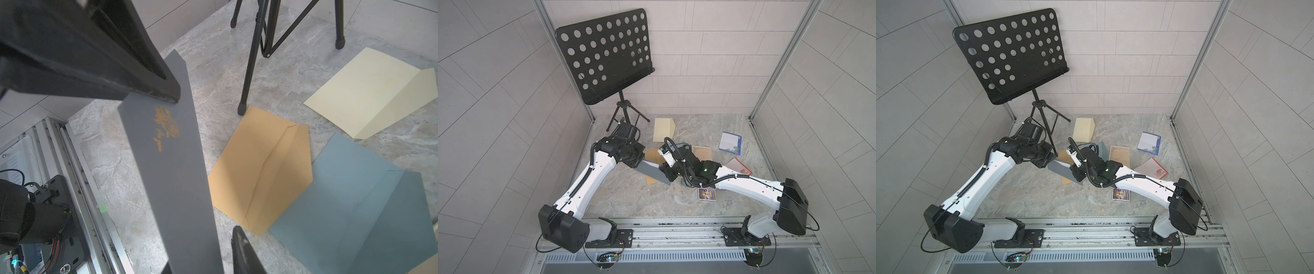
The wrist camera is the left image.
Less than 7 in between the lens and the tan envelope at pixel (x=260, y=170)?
No
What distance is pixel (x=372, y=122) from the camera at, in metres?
0.296 m
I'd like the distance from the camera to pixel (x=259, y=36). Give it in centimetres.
26.3 cm
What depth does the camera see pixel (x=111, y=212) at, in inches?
12.2 in
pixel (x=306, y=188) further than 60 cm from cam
No
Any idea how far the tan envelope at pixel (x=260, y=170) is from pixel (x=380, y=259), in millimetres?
196 mm
